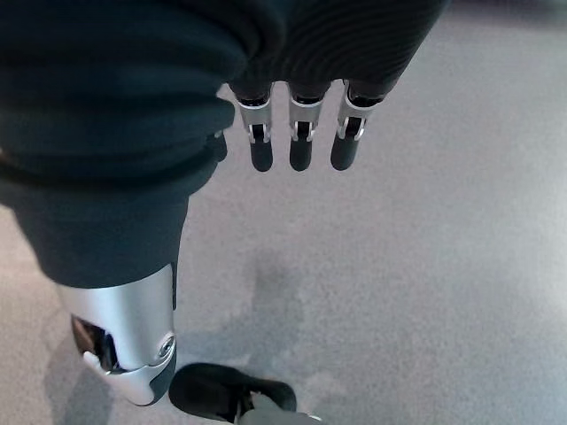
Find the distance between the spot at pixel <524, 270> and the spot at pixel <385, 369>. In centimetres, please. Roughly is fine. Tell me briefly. The distance is about 33 cm.
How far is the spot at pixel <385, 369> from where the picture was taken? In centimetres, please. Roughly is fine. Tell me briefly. About 45 cm.
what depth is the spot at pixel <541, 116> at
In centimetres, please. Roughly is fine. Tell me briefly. 64 cm, roughly.
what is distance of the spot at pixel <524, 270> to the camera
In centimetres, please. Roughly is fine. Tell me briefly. Roughly 52 cm from the viewpoint.
